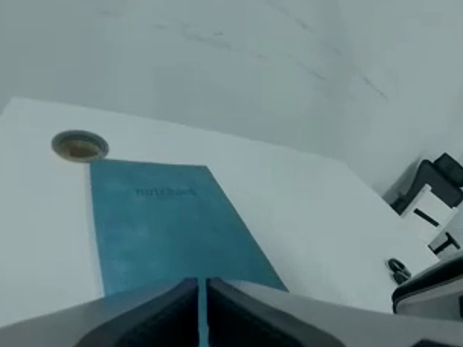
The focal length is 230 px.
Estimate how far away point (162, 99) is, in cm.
58.4
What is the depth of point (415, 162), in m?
1.515
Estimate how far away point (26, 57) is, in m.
0.408
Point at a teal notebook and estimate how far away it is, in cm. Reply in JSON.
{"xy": [163, 224], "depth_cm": 19.9}
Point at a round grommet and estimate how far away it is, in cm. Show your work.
Location: (79, 146)
Edges: (52, 146), (107, 146)
Size in the image = 107 − 52 = 55 px
True size ≈ 6.5 cm
Distance = focal length × true size ÷ size in the image = 230 × 6.5 ÷ 55 = 27.2 cm
